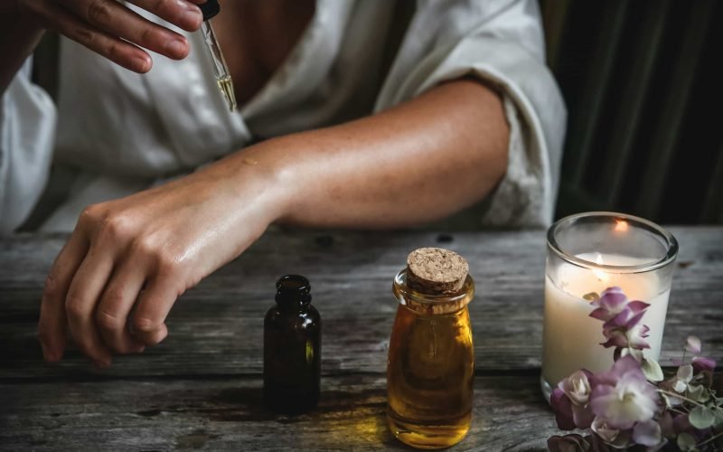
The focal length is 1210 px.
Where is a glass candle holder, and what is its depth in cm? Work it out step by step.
Pixel: (596, 271)
Opposite edges: (544, 394), (636, 217)
Apparent size = sqrt((636 - 544)^2 + (394 - 217)^2) = 199 px
Physical size ≈ 10.1 cm
Distance from the camera = focal length * physical size / apparent size = 1210 * 10.1 / 199 = 61.4 cm
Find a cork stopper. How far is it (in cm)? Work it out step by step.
Pixel: (436, 271)
Opposite edges: (407, 268), (466, 273)
Apparent size = sqrt((466 - 407)^2 + (273 - 268)^2) = 59 px
Physical size ≈ 2.8 cm
Distance from the camera = focal length * physical size / apparent size = 1210 * 2.8 / 59 = 57.4 cm
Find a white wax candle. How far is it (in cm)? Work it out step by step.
Pixel: (586, 330)
Opposite edges: (542, 353), (653, 272)
Apparent size = sqrt((653 - 542)^2 + (353 - 272)^2) = 137 px
Physical size ≈ 6.9 cm
Distance from the camera = focal length * physical size / apparent size = 1210 * 6.9 / 137 = 60.9 cm
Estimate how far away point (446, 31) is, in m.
0.864
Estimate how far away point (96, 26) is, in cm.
65.8
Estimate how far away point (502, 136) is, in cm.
81.0
